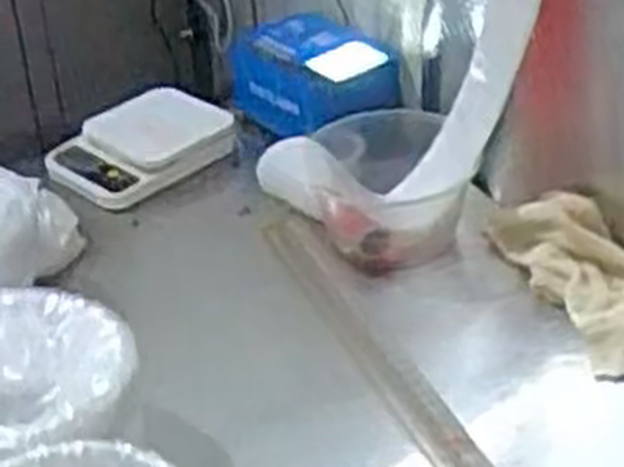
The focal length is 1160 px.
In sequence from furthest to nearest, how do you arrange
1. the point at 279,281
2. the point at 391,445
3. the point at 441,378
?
the point at 279,281 > the point at 441,378 > the point at 391,445

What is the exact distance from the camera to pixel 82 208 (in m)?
1.290

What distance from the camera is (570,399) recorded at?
981mm

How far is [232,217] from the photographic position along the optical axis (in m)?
1.265

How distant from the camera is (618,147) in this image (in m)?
1.070

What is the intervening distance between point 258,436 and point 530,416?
0.232 meters

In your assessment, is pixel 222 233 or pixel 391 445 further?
pixel 222 233

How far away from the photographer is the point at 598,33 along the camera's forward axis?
1.051 metres

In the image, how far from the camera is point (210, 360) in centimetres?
109.0

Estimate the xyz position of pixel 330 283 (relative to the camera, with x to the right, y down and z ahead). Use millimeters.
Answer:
(18, 49, 1134)

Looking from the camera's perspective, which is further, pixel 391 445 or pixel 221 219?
pixel 221 219

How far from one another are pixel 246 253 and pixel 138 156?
0.635ft

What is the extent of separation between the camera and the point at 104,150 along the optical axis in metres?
1.320

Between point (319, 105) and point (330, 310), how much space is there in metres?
0.360

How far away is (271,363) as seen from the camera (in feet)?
3.514

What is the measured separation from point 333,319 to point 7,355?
12.31 inches

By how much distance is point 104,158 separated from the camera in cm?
130.9

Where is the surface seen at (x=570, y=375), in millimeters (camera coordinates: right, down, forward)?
(217, 121, 986)

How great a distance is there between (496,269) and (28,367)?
449 millimetres

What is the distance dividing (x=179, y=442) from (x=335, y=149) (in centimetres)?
38.4

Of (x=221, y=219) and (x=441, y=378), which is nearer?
(x=441, y=378)

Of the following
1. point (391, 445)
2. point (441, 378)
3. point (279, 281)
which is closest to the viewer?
point (391, 445)

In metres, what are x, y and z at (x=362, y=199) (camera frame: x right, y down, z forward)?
(0.049, -0.033, 1.152)
